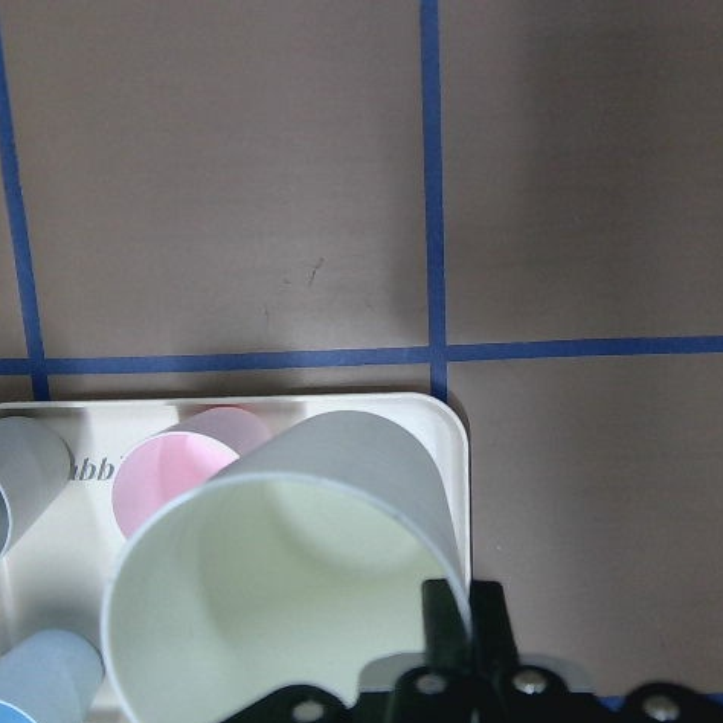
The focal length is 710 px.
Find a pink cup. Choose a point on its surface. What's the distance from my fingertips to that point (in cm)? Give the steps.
Where the fingertips would meet: at (472, 622), depth ≈ 16.0 cm
Pink cup: at (180, 456), depth ≈ 40.9 cm
Forward = object depth - fingertip depth = 40.9 - 16.0 = 24.9 cm
Right of the fingertips ≈ -14.9 cm
Down from the fingertips ≈ -0.7 cm
Total distance = √(forward² + right² + down²) = √(24.9² + (-14.9)² + (-0.7)²) = 29.0 cm
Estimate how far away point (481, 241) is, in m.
0.41
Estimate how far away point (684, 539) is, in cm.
44.2
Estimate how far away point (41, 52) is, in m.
0.39
